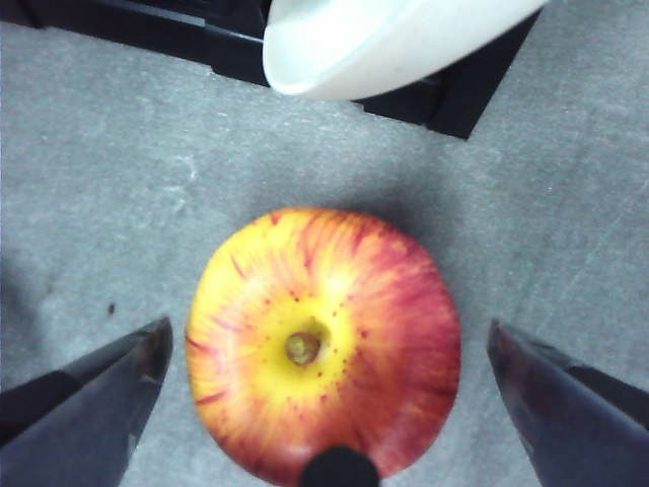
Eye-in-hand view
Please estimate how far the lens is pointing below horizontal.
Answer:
78 deg
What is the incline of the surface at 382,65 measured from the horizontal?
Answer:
88 deg
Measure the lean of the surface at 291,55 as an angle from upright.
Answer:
48 deg
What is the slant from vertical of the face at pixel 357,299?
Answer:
73 deg
